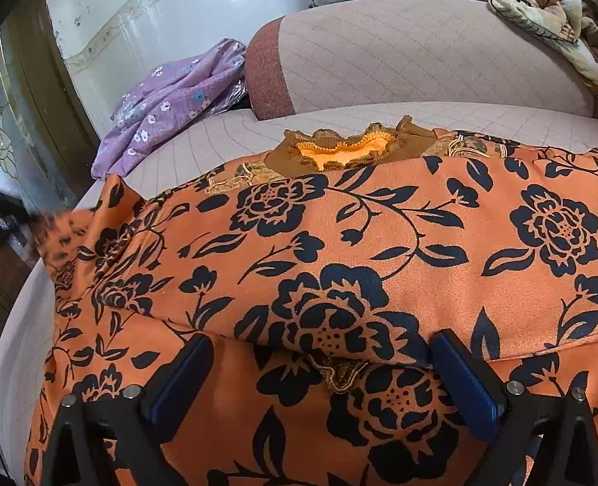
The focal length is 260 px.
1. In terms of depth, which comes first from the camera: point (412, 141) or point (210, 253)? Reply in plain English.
Point (210, 253).
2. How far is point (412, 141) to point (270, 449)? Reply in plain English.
About 9.0 inches apart.
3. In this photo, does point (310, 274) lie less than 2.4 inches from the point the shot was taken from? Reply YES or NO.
NO
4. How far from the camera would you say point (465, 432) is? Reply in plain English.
The camera is 2.4 inches from point (465, 432).
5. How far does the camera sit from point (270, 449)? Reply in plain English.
Looks like 3.1 inches.
